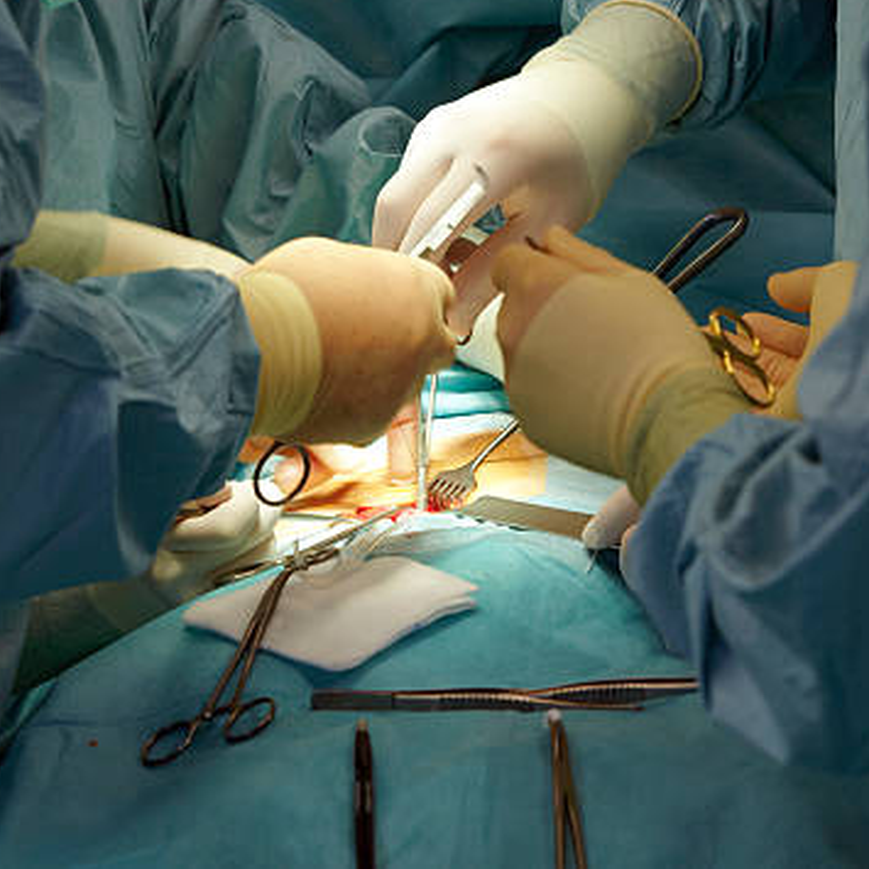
The maximum extent of the surgical instrument at (x=510, y=698) is roughly 171 millimeters.
